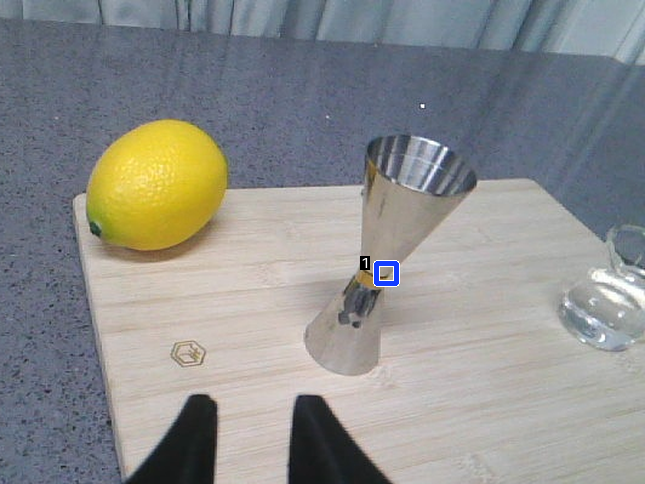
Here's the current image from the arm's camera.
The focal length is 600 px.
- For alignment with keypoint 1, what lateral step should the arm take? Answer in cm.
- Right by 6.2 cm.
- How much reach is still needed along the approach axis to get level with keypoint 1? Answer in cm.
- 16.0 cm.
